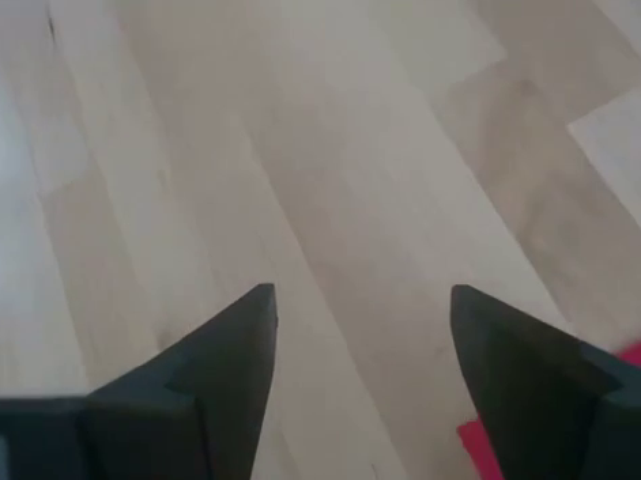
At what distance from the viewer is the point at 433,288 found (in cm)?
20.2

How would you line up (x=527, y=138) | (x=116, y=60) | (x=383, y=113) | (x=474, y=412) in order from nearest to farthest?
(x=474, y=412) → (x=527, y=138) → (x=383, y=113) → (x=116, y=60)

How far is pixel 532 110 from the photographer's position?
208 millimetres

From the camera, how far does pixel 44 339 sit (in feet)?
0.82

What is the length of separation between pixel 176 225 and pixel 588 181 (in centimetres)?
20.6

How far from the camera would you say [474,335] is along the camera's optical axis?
0.09 metres

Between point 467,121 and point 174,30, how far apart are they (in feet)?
0.62

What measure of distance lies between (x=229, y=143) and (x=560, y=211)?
6.74 inches

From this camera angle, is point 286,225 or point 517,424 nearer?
point 517,424

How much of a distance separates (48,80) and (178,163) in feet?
0.42

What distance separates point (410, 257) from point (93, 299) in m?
0.18

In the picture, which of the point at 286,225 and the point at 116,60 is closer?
the point at 286,225

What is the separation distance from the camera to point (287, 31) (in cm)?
25.5

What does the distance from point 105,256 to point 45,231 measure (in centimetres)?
4.9

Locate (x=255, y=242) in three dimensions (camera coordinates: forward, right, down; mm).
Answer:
(230, -34, 1)

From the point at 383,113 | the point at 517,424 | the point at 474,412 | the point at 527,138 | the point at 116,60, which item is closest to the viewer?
the point at 517,424

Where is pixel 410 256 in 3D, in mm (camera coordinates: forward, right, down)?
(208, 42, 8)

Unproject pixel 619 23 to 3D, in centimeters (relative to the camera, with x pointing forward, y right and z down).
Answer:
(20.7, 14.2, -10.3)

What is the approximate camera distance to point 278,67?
251 millimetres

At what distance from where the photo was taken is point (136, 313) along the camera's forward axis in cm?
23.9

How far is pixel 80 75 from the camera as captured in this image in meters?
0.29

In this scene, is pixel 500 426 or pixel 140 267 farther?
pixel 140 267

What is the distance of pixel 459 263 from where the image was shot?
20.1cm
